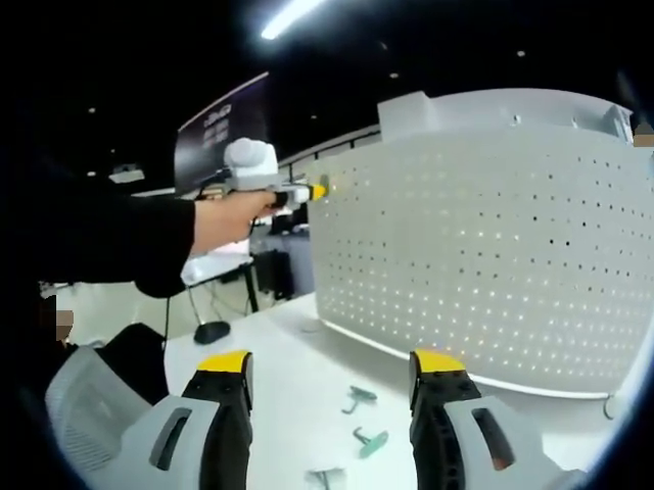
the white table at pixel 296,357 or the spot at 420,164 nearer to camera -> The spot at 420,164, by the look of it.
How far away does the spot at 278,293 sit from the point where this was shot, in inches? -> 102.0 in, roughly.
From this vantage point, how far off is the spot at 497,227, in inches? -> The depth is 8.2 in.
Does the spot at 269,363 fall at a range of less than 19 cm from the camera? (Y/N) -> N.
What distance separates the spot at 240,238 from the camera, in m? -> The depth is 0.298 m.
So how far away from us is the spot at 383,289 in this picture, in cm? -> The camera is 35.8 cm from the spot at 383,289.
